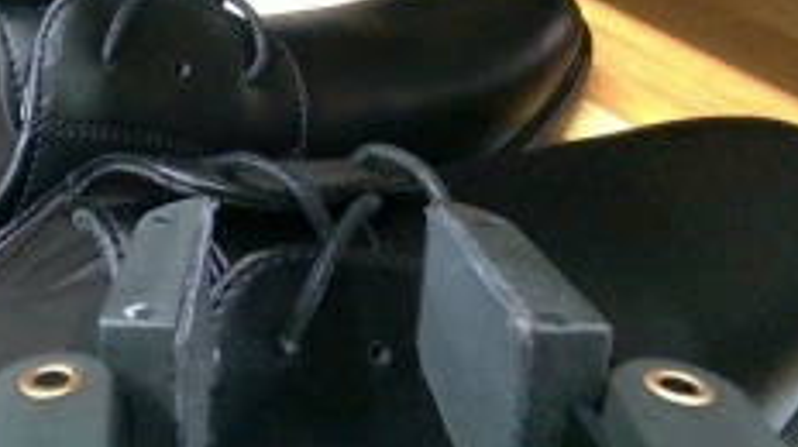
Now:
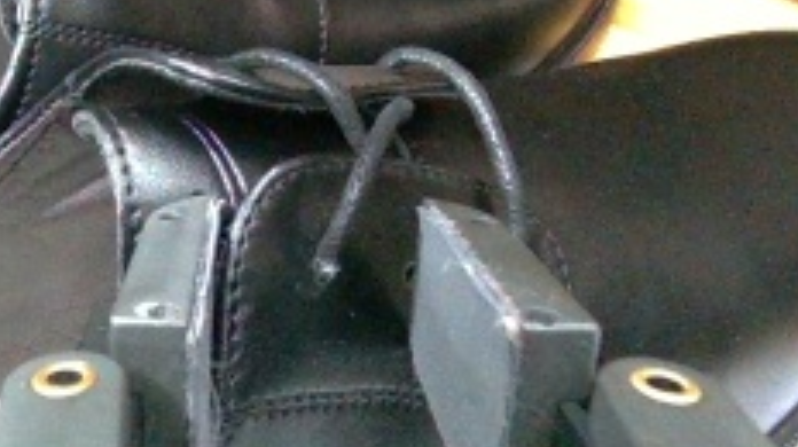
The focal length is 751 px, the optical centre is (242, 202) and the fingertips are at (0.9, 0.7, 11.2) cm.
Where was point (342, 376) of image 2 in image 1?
[305, 444]
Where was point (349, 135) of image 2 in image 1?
[318, 230]
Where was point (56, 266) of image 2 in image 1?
[55, 338]
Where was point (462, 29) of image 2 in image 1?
[434, 113]
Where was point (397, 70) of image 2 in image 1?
[366, 165]
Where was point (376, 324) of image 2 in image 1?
[337, 399]
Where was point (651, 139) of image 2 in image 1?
[607, 220]
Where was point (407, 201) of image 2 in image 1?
[371, 288]
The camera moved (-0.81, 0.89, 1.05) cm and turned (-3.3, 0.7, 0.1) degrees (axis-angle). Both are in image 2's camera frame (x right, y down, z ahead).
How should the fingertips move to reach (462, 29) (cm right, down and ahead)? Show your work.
In image 1: (434, 113)
Lens distortion: small
Without the rotation = (434, 113) rotated by (3.3, -0.7, -0.1) degrees = (426, 69)
Parallax in y = 69 - 29 = 40 px
Pixels from centre = 69 - 202 = -133 px
Depth = (focal length × move down - pixels from centre × move ahead) / parallax = (751 × 0.89 - (-133) × 1.05) / 40 = (668.39 - (-139.65)) / 40 = 808.04 / 40 = 20.2 cm
Right of the camera = (x - centre x) × depth / focal length = (462 - 242) × 20.2 / 751 = 5.9 cm
Down from the camera = (y - centre y) × depth / focal length = (29 - 202) × 20.2 / 751 = -4.7 cm
Offset = (right, down, depth) - fingertips = (5.9, -4.7, 20.2) - (0.9, 0.7, 11.2) = (5.0, -5.4, 9.0) cm
Between the fingers? no
